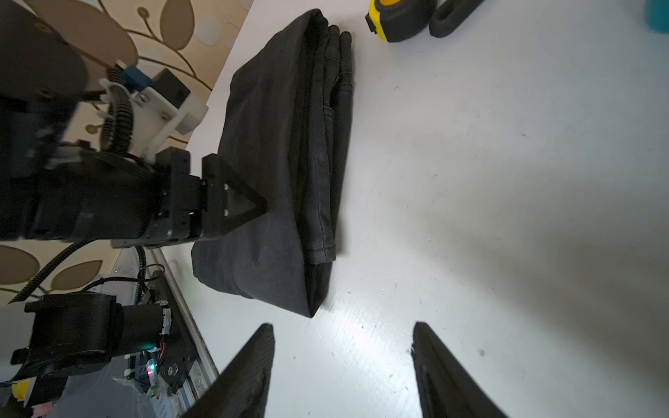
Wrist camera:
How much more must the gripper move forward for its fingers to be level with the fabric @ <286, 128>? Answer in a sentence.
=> The approach-axis offset between the TCP and the fabric @ <286, 128> is 204 mm.
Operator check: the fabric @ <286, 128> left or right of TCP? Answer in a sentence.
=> To center on the fabric @ <286, 128>, the arm must translate left.
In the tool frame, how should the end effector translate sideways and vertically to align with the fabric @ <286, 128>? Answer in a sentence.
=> The alignment correction needed for the fabric @ <286, 128> in the end effector's frame is 55 mm left and 41 mm up.
